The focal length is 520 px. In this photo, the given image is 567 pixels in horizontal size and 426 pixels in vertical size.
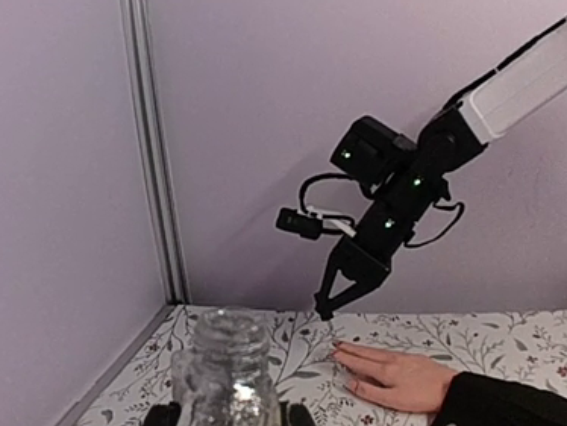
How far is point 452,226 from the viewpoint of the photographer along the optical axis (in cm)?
73.2

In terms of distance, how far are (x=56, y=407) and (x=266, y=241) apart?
0.405 m

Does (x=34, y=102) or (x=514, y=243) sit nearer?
(x=34, y=102)

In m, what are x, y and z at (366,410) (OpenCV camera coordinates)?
(0.095, 0.220, 0.547)

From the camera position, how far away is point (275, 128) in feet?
2.456

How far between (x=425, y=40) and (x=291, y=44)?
7.39 inches

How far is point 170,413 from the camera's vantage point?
0.085m

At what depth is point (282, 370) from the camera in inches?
24.96

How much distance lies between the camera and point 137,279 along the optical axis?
76.0 centimetres

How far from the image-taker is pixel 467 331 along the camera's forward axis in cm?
66.8

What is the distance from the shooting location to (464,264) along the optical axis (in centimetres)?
75.5

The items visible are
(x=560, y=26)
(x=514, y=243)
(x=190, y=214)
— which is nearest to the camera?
(x=560, y=26)

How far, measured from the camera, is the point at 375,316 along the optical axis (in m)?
0.736

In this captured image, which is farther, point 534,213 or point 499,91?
point 534,213

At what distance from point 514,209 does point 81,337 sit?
2.050 ft

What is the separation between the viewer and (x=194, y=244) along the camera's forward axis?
0.848 meters

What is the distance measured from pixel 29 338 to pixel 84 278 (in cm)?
12.4

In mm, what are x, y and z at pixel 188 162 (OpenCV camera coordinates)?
(-148, -78, 796)

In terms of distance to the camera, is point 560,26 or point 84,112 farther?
point 84,112

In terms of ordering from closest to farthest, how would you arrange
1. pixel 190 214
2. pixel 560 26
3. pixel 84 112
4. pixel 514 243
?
pixel 560 26, pixel 84 112, pixel 514 243, pixel 190 214

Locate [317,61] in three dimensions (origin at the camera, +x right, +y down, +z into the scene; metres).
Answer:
(0.050, -0.211, 0.702)

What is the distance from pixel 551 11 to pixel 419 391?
1.697ft

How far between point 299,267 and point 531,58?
1.592 feet
